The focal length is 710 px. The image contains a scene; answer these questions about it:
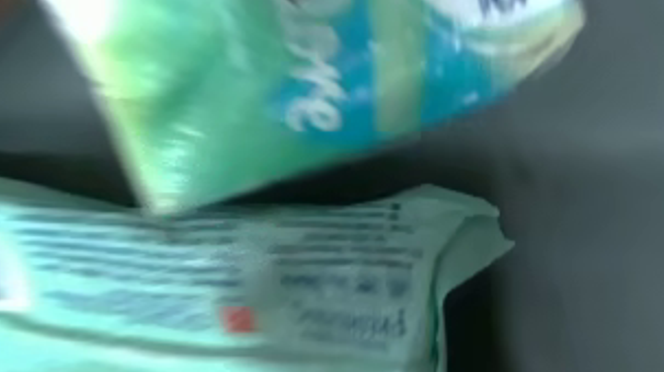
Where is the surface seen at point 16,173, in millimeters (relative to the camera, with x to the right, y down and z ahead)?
(-63, -2, 153)

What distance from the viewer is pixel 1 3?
136 millimetres

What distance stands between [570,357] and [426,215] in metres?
0.042

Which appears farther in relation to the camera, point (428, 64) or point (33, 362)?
point (33, 362)

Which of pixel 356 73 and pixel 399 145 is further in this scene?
pixel 399 145

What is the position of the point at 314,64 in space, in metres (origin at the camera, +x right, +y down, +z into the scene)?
(-0.002, -0.018, 0.111)

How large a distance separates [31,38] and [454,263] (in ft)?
0.295

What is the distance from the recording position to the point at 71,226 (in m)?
0.135

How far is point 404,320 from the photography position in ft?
0.393

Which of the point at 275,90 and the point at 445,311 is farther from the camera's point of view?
the point at 445,311

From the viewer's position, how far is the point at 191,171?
0.380 feet

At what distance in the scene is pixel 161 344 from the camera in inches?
5.21

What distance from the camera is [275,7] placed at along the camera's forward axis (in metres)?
0.110

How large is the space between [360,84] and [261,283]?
0.130 ft

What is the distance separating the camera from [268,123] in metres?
0.113

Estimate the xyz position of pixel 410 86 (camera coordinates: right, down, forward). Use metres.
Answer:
(0.012, -0.015, 0.111)

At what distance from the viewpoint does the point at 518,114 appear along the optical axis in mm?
133

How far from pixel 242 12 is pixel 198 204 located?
0.031 metres

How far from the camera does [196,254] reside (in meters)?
0.129

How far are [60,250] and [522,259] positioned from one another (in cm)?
8.6
